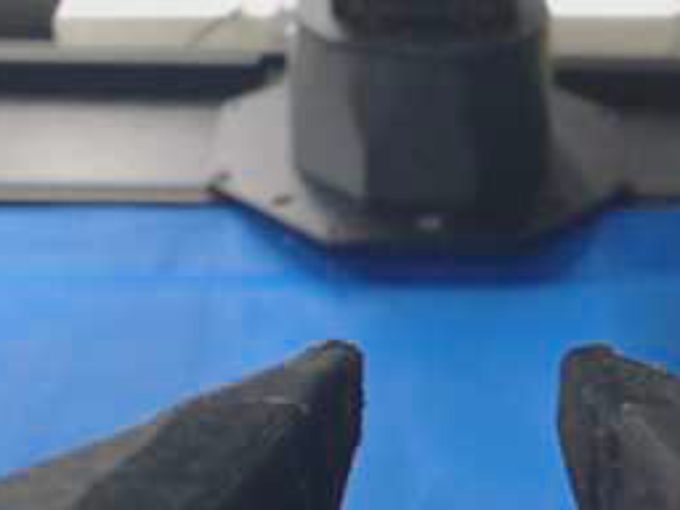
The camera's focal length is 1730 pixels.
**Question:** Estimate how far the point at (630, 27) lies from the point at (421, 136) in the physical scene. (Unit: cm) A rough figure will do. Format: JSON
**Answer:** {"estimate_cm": 45}

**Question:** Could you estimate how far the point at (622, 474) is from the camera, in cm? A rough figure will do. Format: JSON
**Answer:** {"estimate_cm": 13}

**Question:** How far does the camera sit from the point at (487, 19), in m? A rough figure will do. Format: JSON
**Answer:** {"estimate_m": 0.61}

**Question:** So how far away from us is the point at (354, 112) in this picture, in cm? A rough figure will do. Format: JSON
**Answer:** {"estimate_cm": 62}

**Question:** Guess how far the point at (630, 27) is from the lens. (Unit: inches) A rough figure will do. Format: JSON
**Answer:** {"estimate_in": 40}

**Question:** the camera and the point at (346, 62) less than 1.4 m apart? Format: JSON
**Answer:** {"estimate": true}

